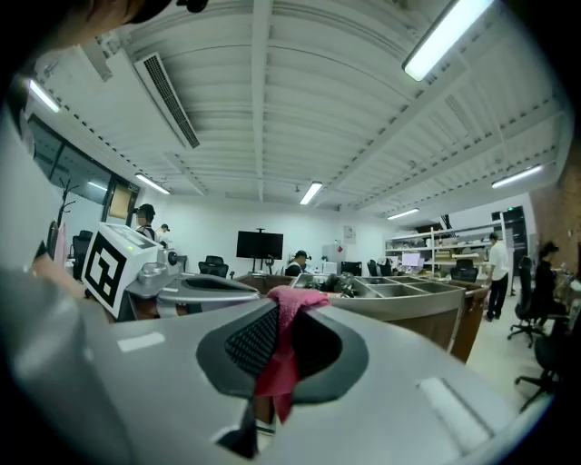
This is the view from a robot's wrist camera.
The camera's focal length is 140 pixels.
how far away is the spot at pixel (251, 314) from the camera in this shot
~0.068 meters

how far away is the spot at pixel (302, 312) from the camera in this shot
~0.084 meters

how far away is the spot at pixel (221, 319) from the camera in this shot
~0.061 meters

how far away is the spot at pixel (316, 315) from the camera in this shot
~0.076 meters

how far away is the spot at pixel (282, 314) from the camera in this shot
~0.086 meters

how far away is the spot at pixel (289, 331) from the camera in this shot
~0.084 meters

